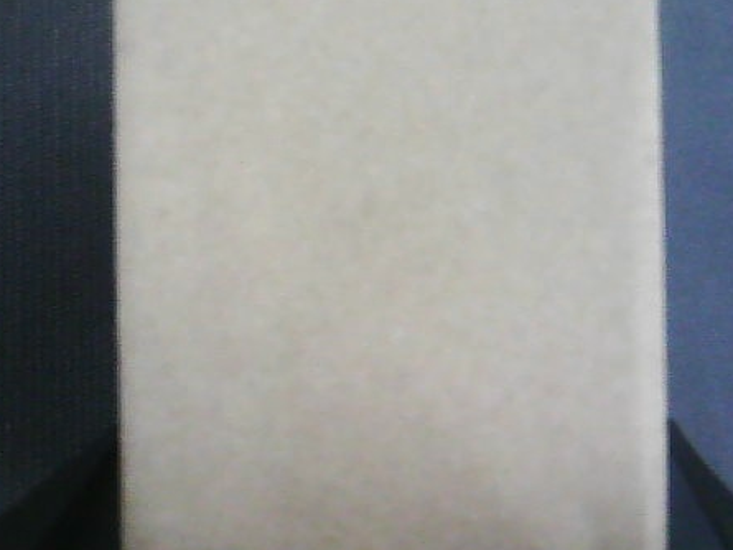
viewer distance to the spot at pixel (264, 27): 7.5 centimeters
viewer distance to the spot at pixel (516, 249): 7.3 centimeters
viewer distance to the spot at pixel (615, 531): 7.3 centimeters
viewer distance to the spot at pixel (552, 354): 7.3 centimeters
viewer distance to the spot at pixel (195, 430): 7.5 centimeters
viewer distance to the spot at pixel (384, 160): 7.5 centimeters
